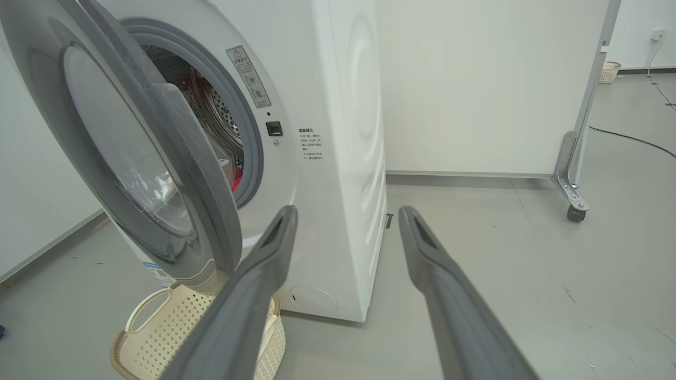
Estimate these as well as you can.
the spot at pixel (575, 38) depth (from camera) ... 61.8 cm
the spot at pixel (598, 255) camera distance ... 62.6 cm
the spot at pixel (522, 17) distance from lens ... 62.3 cm
farther from lens, the spot at pixel (284, 96) or the spot at pixel (286, 29) ... the spot at pixel (284, 96)
depth reading for the spot at pixel (529, 184) ... 91.6 cm
the spot at pixel (587, 59) z distance from camera ... 63.6 cm
